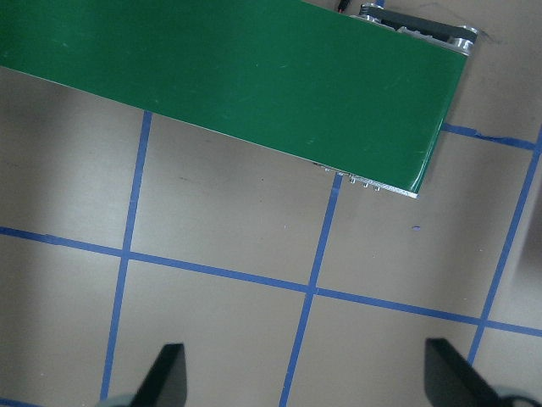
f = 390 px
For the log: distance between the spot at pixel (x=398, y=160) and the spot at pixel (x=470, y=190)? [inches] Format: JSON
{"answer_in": 5.8}

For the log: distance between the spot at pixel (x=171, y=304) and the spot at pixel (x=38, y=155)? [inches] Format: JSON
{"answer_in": 9.9}

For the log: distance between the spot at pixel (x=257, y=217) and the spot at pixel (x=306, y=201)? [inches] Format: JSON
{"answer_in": 2.6}

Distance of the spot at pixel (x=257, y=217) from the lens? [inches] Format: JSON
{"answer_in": 19.7}

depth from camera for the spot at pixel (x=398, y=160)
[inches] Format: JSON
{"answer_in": 16.6}

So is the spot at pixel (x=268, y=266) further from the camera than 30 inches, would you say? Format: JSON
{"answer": false}

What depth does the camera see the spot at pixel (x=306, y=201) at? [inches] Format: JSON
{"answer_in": 19.7}

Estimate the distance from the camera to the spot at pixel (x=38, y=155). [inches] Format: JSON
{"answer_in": 18.9}

